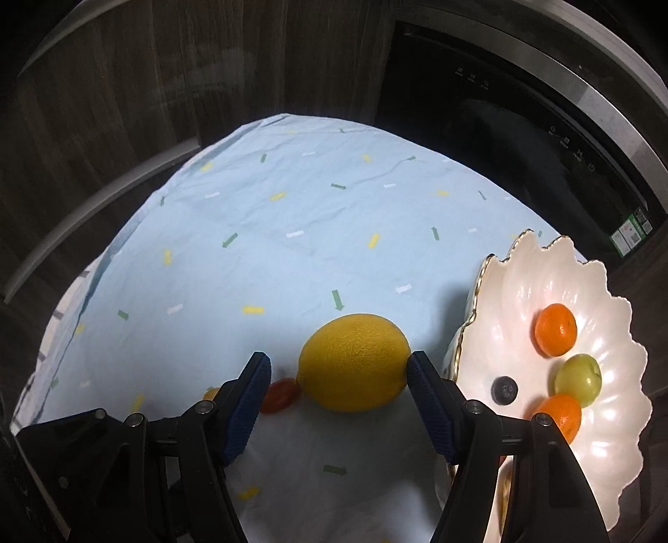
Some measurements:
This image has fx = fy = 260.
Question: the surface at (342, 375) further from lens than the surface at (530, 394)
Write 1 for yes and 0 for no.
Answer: 0

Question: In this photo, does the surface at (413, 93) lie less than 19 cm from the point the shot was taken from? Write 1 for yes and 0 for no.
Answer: 0

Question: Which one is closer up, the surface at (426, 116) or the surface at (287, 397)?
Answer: surface at (287, 397)

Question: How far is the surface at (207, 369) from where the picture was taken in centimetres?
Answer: 15

